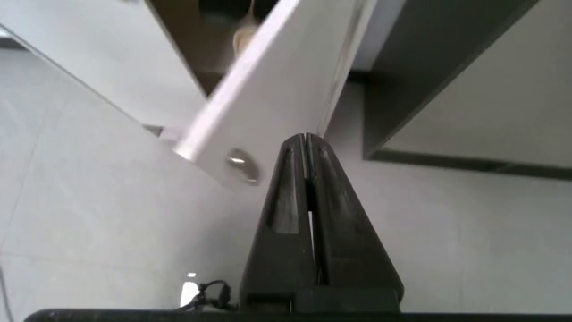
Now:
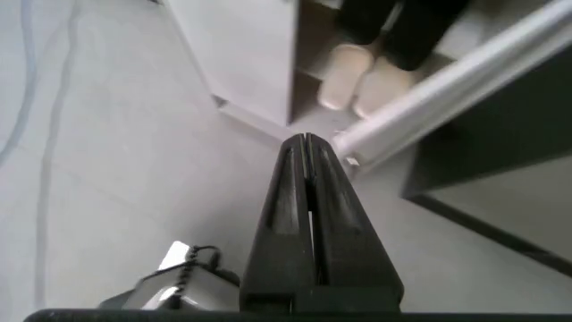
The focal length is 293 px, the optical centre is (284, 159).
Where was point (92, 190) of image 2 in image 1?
[56, 260]
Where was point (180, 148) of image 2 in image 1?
[133, 187]
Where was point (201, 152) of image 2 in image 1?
[155, 183]
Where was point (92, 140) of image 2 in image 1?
[39, 210]
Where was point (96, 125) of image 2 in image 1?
[39, 194]
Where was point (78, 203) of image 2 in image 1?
[46, 279]
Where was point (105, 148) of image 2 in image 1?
[55, 213]
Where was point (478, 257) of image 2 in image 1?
[454, 190]
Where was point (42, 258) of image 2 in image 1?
out of view
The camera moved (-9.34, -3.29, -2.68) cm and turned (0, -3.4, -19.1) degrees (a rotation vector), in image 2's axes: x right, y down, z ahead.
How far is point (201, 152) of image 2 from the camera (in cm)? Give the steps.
Match in image 1: (155, 183)
Lens distortion: small
Corrected for the turn = (155, 183) rotated by (0, 3.4, 19.1) degrees = (174, 143)
Shift in x = 174 - 201 = -27 px
Pixels from centre = 174 - 284 = -110 px
Depth = (focal length · move right - pixels from centre · move ahead) / shift = (293 · (-9.34) - (-110) · (-2.68)) / (-27) = (-2736.62 - 294.8) / (-27) = -3031.42 / (-27) = 112.3 cm
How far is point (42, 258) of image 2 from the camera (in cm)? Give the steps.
Match in image 1: out of view, so can't triangulate
Depth by eye ≈ 108.4 cm
